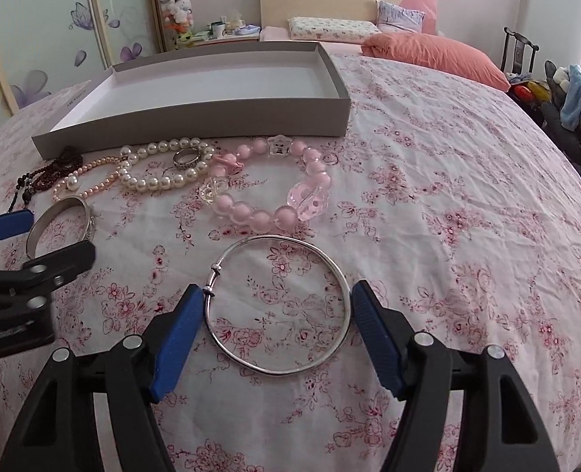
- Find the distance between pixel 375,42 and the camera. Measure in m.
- 1.023 m
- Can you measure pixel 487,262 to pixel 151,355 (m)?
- 0.179 m
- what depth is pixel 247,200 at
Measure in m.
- 0.161 m
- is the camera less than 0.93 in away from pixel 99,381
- No
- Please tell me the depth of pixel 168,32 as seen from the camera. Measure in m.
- 1.512 m
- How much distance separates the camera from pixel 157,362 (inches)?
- 2.6 in
